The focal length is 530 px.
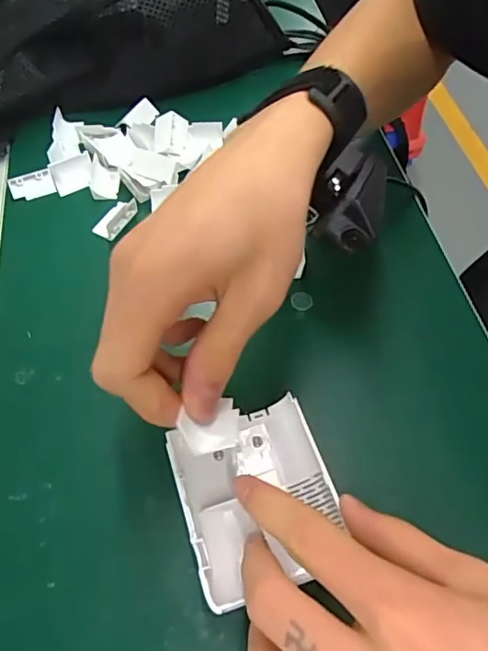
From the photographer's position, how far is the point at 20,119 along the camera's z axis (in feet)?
1.335

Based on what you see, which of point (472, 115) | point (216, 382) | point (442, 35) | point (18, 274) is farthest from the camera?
point (472, 115)

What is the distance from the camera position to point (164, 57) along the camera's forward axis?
389mm

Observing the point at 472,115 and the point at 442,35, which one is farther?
the point at 472,115

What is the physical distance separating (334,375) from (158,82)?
0.882 feet

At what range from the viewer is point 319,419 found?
0.371 m

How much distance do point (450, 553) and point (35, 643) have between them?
18.7 cm

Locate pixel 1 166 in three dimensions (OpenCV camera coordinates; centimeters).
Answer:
(-19.1, -12.5, 38.8)

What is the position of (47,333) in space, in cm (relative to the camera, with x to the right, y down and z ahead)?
(-12.5, 0.4, 32.6)

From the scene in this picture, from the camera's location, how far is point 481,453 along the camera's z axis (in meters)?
0.339

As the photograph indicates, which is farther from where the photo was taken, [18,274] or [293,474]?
[18,274]

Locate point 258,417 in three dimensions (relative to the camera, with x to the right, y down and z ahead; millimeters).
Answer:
(7, 47, 289)

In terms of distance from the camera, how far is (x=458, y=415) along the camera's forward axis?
0.349m

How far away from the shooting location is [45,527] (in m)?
0.276

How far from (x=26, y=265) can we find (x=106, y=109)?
16.2 cm

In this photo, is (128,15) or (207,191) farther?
(128,15)

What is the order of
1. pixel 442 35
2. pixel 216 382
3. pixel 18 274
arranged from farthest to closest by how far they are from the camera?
pixel 18 274 > pixel 442 35 > pixel 216 382

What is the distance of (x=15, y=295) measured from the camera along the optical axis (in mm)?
342

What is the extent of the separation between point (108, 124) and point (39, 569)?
320mm

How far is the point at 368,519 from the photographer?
0.239 meters

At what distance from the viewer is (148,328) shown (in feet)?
0.663

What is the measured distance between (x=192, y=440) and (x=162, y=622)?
9.7 centimetres

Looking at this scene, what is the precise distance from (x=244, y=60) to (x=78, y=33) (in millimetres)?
137
